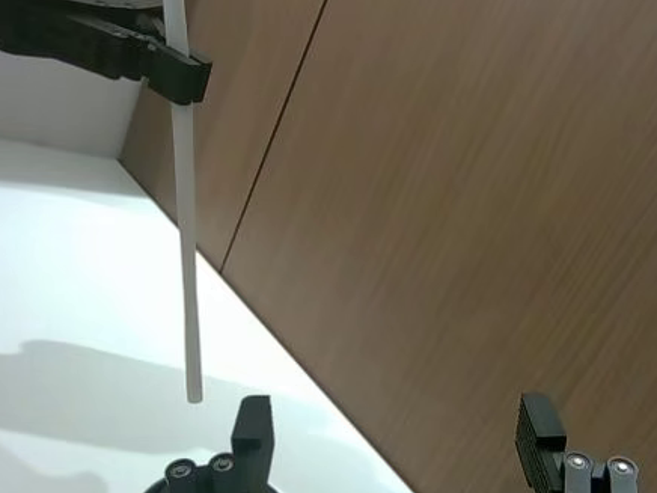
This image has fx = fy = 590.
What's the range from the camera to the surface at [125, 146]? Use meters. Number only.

0.981

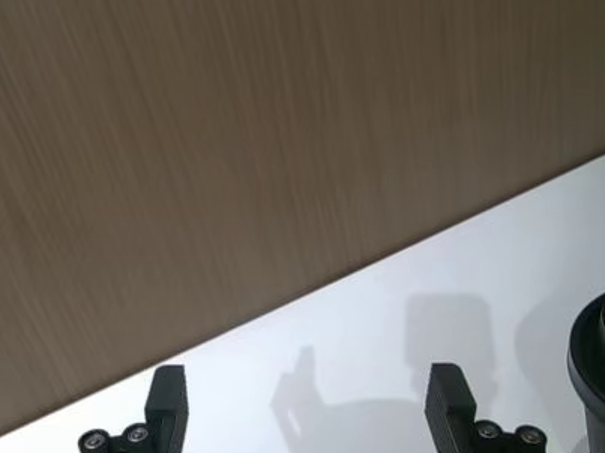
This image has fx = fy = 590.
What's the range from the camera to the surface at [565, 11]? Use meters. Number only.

0.472

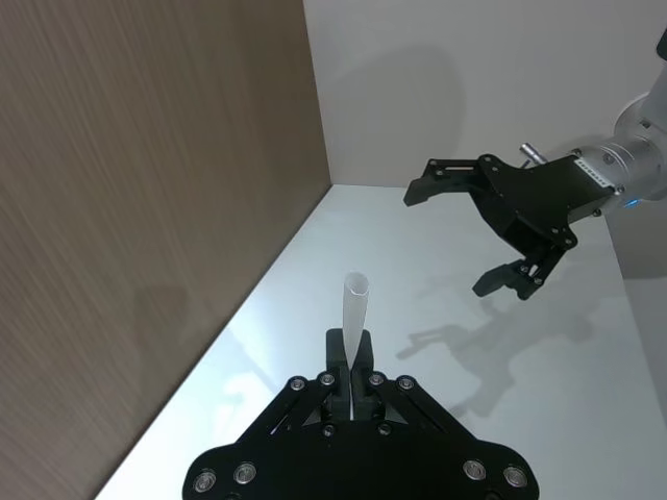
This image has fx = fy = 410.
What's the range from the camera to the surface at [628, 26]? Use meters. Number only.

0.532

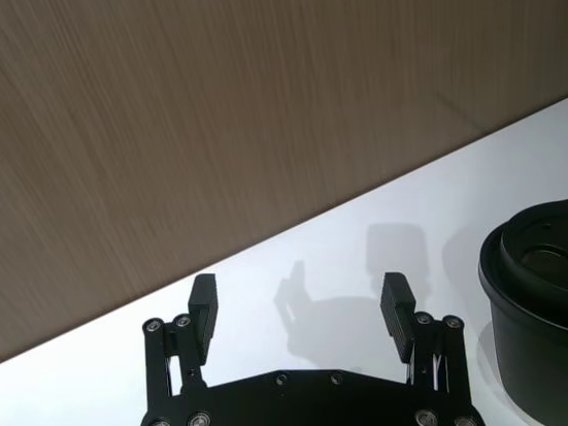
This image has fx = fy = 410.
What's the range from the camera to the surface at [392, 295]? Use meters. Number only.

0.171

